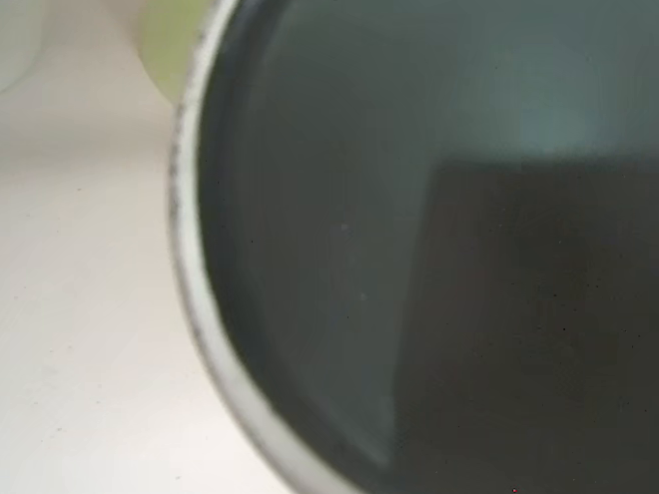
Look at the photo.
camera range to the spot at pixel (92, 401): 311 millimeters.
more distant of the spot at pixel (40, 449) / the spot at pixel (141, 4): The spot at pixel (141, 4).
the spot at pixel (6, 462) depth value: 297 millimeters.
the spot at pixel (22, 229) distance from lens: 312 millimeters.
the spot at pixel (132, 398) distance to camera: 317 millimeters.
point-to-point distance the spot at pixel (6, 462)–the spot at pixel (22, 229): 82 millimeters.
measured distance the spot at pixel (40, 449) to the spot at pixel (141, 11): 178 millimeters.
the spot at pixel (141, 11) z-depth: 340 millimeters.
